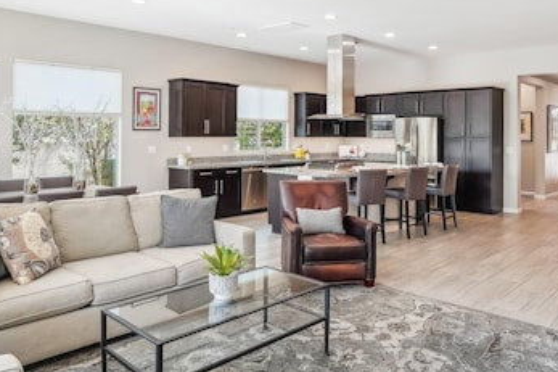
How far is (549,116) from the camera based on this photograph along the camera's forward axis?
1017 centimetres

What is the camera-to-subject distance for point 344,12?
18.4 ft

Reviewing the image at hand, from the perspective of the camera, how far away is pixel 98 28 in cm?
668

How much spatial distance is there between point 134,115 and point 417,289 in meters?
4.76

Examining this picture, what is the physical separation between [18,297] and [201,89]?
5.25 m

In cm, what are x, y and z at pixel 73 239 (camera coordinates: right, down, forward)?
(-145, 36, 359)

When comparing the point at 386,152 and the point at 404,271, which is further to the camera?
the point at 386,152

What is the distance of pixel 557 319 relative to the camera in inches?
143

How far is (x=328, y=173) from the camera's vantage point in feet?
21.3

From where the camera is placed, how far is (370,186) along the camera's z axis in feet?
19.9

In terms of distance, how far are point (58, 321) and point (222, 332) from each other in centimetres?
97

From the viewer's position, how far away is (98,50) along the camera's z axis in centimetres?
670

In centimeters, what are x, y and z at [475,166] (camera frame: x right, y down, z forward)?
(335, -35, 816)

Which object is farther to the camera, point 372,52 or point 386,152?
point 386,152

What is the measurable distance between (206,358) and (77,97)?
5.07m

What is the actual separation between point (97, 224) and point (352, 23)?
4.19m

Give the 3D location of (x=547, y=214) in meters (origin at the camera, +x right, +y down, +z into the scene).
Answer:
(4.49, 0.46, 8.05)

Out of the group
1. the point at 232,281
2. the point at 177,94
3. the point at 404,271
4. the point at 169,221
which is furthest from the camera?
the point at 177,94

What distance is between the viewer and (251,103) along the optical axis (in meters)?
8.84

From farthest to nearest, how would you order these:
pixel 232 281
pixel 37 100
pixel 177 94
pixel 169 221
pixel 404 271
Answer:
1. pixel 177 94
2. pixel 37 100
3. pixel 404 271
4. pixel 169 221
5. pixel 232 281

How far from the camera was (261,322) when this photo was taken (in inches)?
123

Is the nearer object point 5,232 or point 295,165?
point 5,232

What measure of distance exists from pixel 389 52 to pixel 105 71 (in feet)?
15.7
